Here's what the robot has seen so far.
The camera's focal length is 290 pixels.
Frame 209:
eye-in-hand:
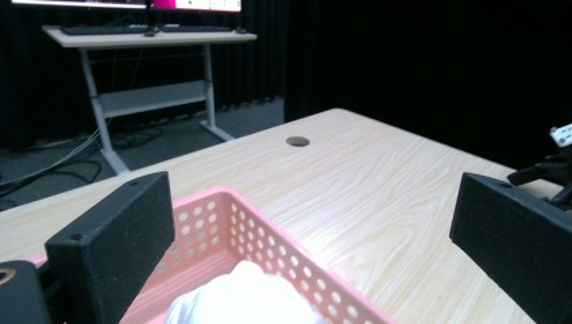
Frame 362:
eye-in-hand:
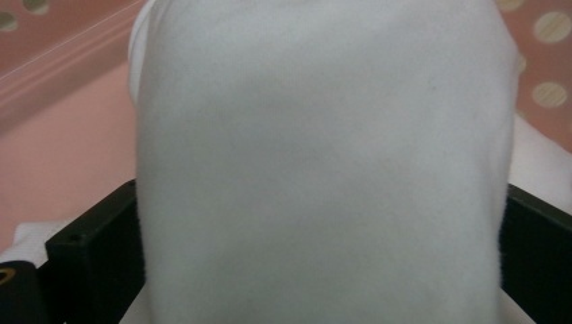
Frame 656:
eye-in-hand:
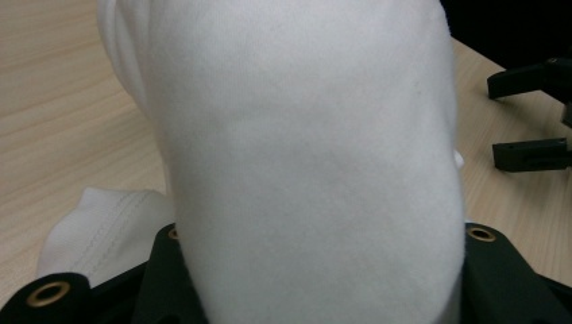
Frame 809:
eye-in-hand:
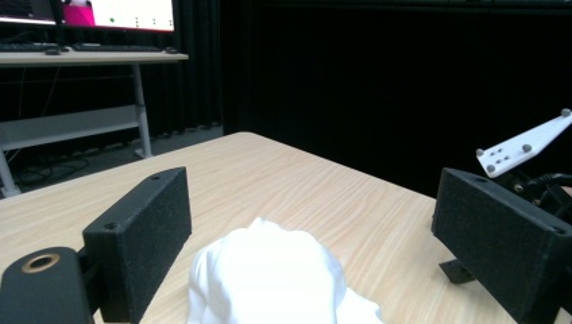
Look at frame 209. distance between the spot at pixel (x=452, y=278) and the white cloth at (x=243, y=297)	24.6 centimetres
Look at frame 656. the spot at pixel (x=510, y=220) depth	19.5 centimetres
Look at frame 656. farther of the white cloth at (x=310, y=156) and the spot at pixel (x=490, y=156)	the spot at pixel (x=490, y=156)
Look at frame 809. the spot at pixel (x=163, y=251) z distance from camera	8.0 centimetres
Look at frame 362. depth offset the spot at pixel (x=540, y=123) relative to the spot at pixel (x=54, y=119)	-3.6 centimetres
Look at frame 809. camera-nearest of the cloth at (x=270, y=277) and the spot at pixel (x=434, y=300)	the cloth at (x=270, y=277)
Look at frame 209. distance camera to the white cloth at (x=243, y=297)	21.5 centimetres
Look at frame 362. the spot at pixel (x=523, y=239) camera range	7.0 centimetres
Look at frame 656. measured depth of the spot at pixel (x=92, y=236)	11.7 centimetres
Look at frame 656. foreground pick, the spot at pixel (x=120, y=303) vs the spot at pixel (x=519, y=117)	the spot at pixel (x=120, y=303)
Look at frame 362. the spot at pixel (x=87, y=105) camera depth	13.5 centimetres
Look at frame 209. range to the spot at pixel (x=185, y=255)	29.7 centimetres
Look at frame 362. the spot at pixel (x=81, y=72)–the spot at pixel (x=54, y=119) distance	2.6 centimetres
